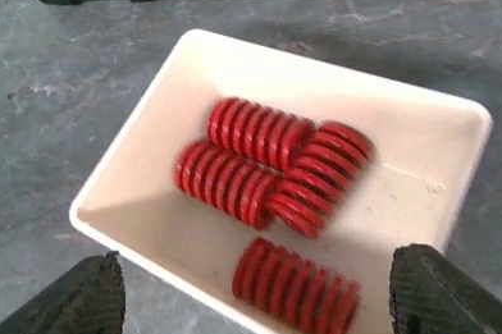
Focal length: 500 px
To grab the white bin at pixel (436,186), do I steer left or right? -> Confirmed: right.
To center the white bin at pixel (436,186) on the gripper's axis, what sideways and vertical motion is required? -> It's 92 millimetres to the right and 70 millimetres down.
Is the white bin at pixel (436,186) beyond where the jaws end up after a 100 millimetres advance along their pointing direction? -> yes
